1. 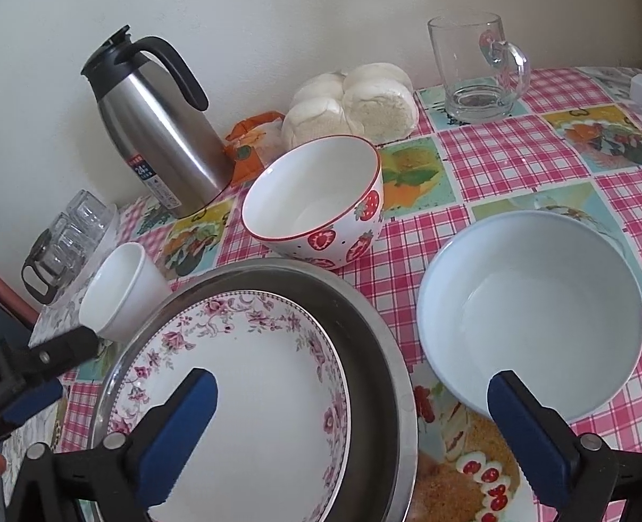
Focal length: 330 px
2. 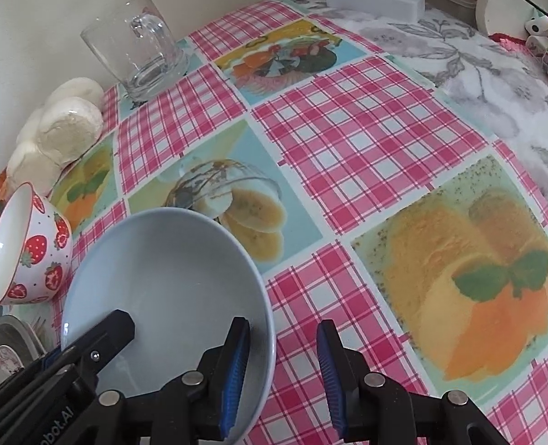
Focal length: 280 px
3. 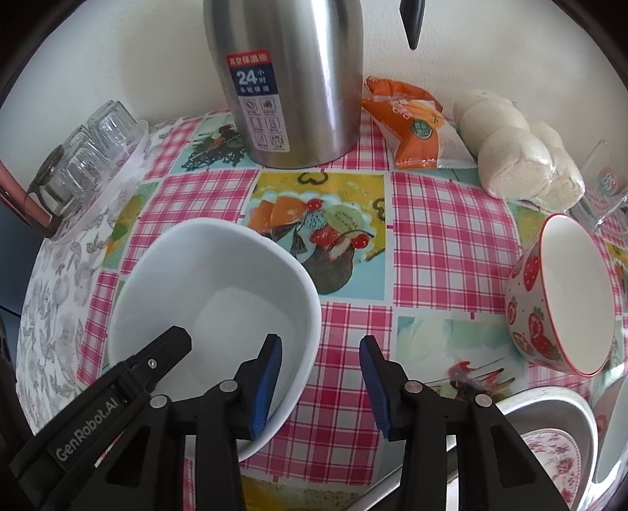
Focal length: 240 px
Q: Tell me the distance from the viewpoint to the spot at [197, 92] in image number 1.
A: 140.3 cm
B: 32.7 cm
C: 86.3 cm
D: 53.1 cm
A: B
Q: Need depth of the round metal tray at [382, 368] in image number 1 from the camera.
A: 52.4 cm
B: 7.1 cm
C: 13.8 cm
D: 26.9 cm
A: C
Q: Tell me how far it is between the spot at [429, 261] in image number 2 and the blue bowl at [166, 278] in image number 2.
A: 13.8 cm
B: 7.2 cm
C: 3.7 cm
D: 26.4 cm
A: A
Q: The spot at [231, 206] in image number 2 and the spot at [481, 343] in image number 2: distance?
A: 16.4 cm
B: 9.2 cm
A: A
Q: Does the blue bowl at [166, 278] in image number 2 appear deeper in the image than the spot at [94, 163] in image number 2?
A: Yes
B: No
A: B
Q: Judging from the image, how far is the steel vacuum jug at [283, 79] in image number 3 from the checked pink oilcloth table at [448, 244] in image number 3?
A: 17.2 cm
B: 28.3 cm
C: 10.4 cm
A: A
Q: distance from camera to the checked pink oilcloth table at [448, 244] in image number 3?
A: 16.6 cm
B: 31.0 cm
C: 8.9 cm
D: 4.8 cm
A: A
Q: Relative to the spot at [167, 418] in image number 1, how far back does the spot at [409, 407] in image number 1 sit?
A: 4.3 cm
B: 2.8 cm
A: A
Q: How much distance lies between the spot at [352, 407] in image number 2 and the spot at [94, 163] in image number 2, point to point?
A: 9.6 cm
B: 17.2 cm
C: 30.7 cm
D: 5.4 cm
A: C
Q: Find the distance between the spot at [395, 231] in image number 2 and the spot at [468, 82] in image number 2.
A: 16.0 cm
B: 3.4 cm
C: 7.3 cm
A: A
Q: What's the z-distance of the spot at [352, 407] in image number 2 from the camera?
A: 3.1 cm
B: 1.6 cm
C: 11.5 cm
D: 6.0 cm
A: D
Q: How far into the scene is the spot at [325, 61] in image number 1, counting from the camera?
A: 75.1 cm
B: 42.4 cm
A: B
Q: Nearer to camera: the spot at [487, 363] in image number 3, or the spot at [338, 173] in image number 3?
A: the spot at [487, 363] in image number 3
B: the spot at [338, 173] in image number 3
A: A
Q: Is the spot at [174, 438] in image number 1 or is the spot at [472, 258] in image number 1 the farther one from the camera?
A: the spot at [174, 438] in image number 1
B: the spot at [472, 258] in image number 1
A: B
